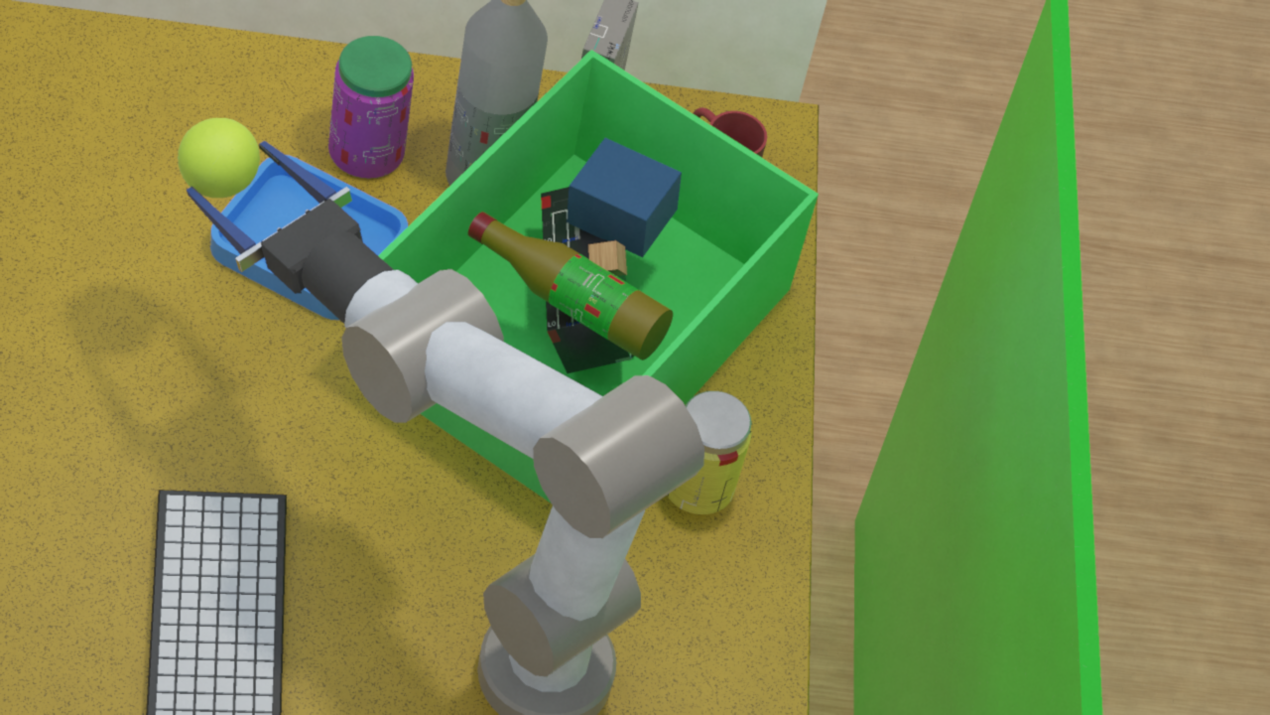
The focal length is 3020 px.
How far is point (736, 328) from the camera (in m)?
3.236
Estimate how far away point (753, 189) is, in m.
3.258
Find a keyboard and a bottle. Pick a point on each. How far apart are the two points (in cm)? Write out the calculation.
Keyboard: pixel (217, 604), depth ≈ 299.8 cm
Bottle: pixel (579, 287), depth ≈ 309.7 cm
Offset in the image plane ≈ 47.7 cm
Depth offset = 309.7 - 299.8 = 9.9 cm
Total distance = √(offset in the image plane² + depth offset²) = √(47.7² + 9.9²) = 48.7 cm
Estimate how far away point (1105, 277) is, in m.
4.557
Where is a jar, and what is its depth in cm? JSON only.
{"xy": [721, 452], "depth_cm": 306.1}
